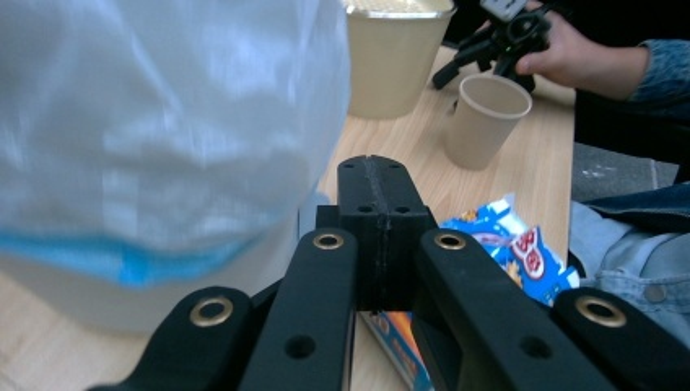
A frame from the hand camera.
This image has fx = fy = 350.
Question: What depth would a depth sensor at the camera report for pixel (80, 349)?
Answer: 24.3 cm.

Question: How far apart are pixel (117, 323) and pixel (301, 256) in real space, point to point?
Answer: 23.3 cm.

Question: Need to know if pixel (471, 54) is further from the camera than pixel (301, 256).
Answer: Yes.

Question: Distance from camera: which is greater, pixel (213, 277) or pixel (236, 163)?
Answer: Pixel (213, 277).

Question: So how far is pixel (218, 82) from pixel (213, 277)?
Answer: 13.8 cm.

